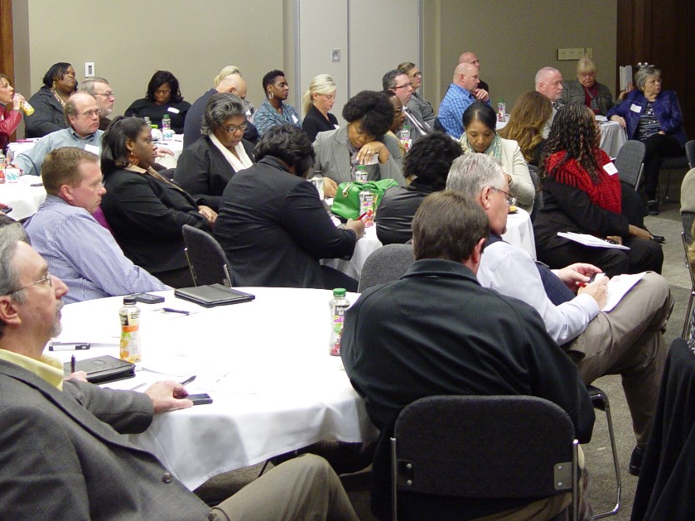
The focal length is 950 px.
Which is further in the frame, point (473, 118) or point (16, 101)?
point (16, 101)

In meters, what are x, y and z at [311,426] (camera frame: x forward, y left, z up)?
(2.44, 0.09, -0.42)

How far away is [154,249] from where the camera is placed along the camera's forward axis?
486 centimetres

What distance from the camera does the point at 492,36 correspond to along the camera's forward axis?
1222 centimetres

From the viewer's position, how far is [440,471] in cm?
226

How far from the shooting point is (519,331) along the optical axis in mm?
2250

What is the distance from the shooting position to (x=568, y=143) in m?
4.93

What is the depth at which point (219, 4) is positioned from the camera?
10.4 meters

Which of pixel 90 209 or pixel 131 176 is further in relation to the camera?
pixel 131 176

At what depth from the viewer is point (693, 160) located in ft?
25.4

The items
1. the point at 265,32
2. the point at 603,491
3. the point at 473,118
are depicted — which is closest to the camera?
the point at 603,491

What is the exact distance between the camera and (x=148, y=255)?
4873mm

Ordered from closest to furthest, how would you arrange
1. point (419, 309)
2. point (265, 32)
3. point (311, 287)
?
point (419, 309)
point (311, 287)
point (265, 32)

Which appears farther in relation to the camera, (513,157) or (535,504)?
(513,157)

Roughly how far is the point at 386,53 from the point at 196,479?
31.4ft

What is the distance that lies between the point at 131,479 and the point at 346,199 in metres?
3.15

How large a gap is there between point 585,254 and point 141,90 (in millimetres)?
6357

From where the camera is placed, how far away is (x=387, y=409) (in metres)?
2.36

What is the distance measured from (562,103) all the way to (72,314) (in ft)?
27.0

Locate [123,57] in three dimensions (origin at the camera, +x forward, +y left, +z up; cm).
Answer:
(993, 233, 210)

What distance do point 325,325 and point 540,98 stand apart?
12.2 ft

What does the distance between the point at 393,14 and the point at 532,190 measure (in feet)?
20.6

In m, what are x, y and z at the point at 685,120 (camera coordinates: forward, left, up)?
(13.25, -4.78, 1.98)
